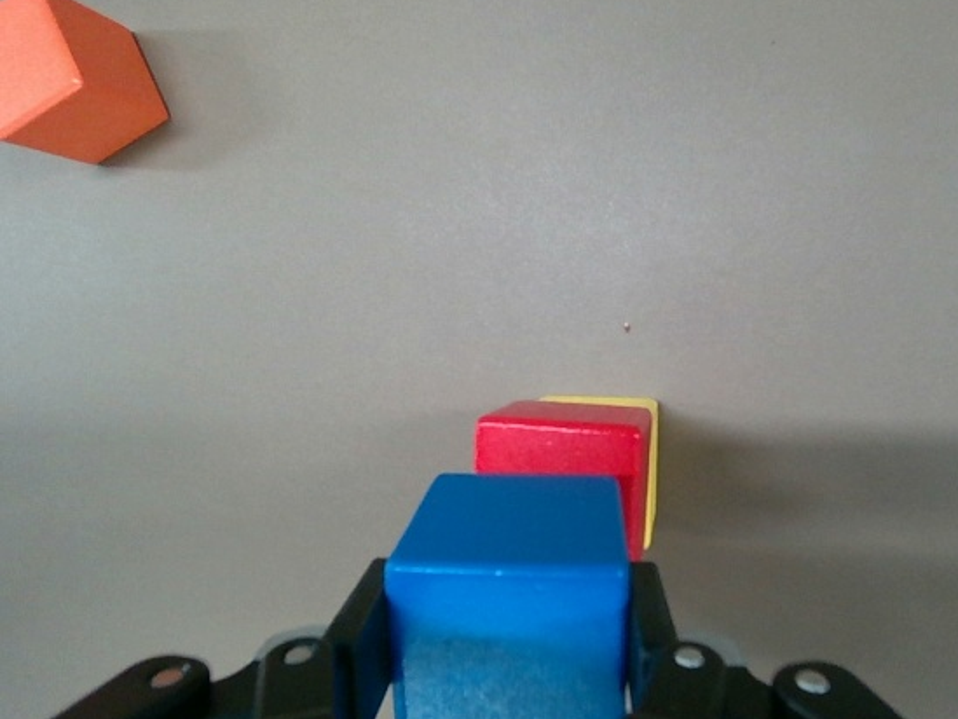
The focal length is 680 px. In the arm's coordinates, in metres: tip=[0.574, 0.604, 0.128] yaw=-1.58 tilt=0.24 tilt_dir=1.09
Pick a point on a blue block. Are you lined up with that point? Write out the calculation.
Blue block: at (506, 606)
Where the gripper would land: (518, 599)
Error right in the picture ≈ 0.004 m
Error up in the picture ≈ 0.007 m
Picture right, in the arm's axes = (cos(yaw), sin(yaw)) = (cos(-1.58), sin(-1.58)) = (-0.009, -1.000)
Picture up, in the arm's axes = (-sin(yaw), cos(yaw)) = (1.000, -0.009)
Move = error right × picture right + error up × picture up = 0.004 × (-0.009, -1.000) + 0.007 × (1.000, -0.009) = (0.007, -0.004) m
Target = tip + move = (0.574, 0.604) + (0.007, -0.004) = (0.581, 0.600) m
Length of the move = √(0.007² + (-0.004)²) = 0.008 m
Lined up (within 0.02 m)? 0.008 < 0.02, so yes
